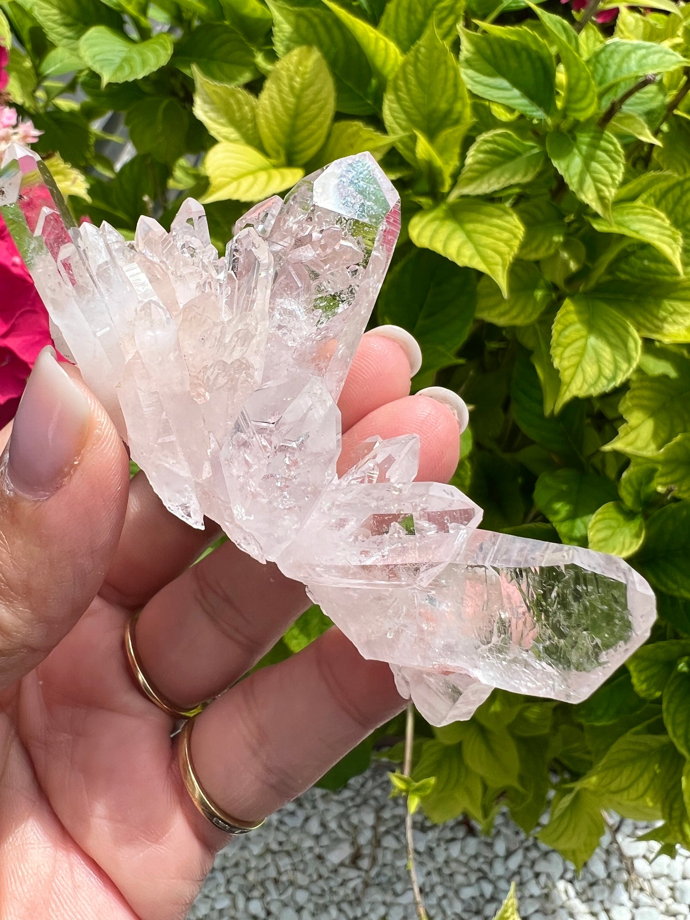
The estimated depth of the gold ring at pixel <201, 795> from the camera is 155 mm.
